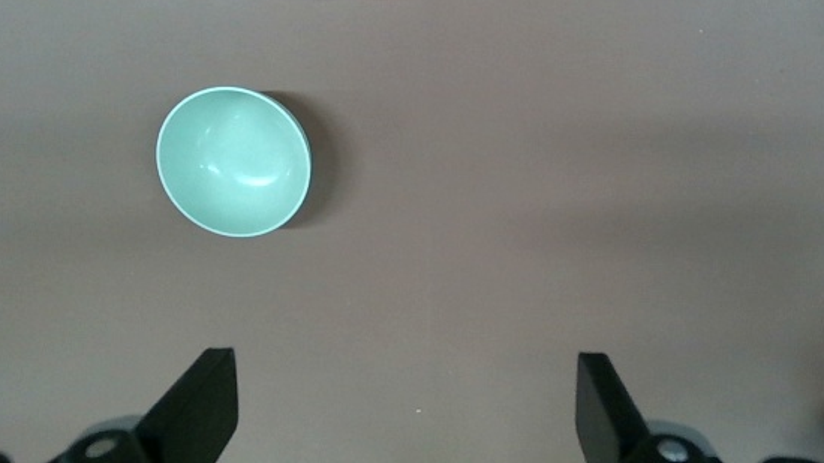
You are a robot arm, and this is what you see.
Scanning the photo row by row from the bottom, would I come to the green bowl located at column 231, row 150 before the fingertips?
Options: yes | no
no
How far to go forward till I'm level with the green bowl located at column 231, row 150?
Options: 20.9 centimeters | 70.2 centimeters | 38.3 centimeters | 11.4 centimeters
38.3 centimeters
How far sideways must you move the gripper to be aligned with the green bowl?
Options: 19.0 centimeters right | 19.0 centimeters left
19.0 centimeters left
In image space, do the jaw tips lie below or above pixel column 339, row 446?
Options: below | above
above
